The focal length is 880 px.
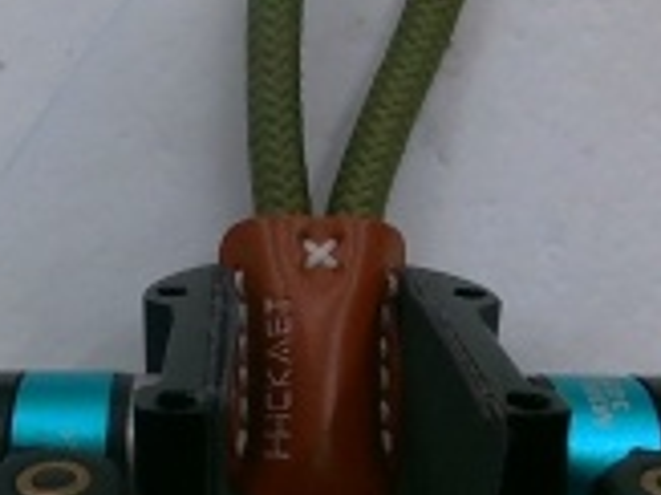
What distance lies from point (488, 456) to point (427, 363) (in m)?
0.013

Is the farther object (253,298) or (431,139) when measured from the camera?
(431,139)

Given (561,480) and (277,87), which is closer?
(561,480)

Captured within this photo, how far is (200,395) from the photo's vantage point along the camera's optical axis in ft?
0.226

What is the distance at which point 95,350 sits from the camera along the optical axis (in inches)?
4.41

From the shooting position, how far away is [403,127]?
4.06 inches

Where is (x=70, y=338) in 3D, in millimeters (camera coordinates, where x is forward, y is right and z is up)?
(112, -34, -12)

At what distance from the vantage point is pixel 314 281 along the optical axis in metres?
0.088

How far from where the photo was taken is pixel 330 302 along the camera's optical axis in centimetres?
8.8

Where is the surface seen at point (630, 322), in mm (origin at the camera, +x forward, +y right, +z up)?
(115, 37, -10)

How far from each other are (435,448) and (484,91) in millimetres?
59

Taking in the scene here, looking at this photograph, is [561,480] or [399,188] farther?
[399,188]

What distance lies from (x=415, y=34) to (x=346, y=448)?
48 mm

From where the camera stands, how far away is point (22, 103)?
0.394ft

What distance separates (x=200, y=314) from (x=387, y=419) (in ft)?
0.070

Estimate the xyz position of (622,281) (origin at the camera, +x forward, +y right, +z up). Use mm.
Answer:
(116, 36, -5)

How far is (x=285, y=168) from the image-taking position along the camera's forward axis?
0.098 metres

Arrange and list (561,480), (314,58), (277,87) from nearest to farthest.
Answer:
(561,480) → (277,87) → (314,58)

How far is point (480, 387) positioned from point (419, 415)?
0.012 m

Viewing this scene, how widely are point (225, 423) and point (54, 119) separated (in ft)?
0.209

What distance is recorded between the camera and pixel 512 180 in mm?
119

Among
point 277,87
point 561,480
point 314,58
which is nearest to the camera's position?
point 561,480

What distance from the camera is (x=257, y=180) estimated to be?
3.88 inches
